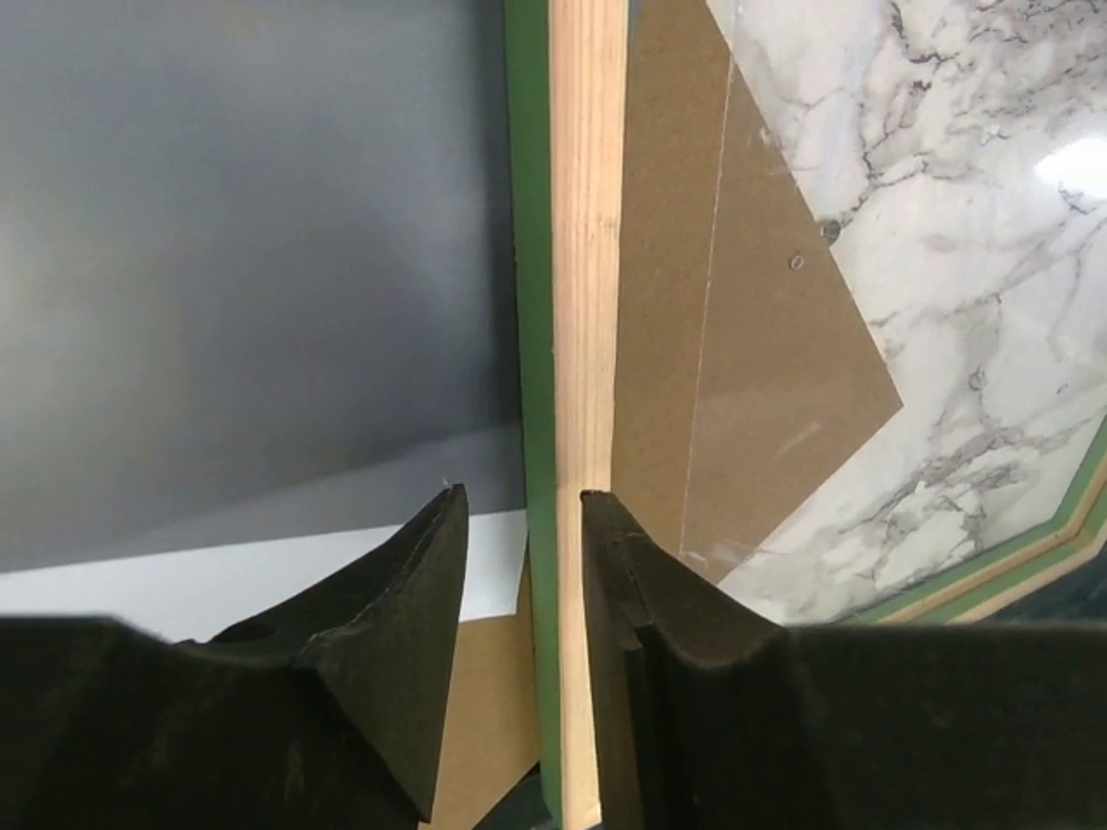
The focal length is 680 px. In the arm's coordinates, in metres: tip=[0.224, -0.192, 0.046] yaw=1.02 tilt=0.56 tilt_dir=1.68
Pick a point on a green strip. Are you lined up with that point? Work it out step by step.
Green strip: at (543, 526)
Where the gripper would land: (479, 442)
Error right in the picture ≈ 0.013 m
Error up in the picture ≈ -0.025 m
Picture right, in the arm's axes = (cos(yaw), sin(yaw)) = (cos(1.02), sin(1.02)) = (0.523, 0.852)
Picture up, in the arm's axes = (-sin(yaw), cos(yaw)) = (-0.852, 0.523)
Move = error right × picture right + error up × picture up = 0.013 × (0.523, 0.852) + (-0.025) × (-0.852, 0.523) = (0.028, -0.002) m
Goal = tip + move = (0.224, -0.192) + (0.028, -0.002) = (0.252, -0.194) m
Distance to move = √(0.028² + (-0.002)²) = 0.028 m
Lined up (within 0.02 m)? 0.028 ≥ 0.02, so no
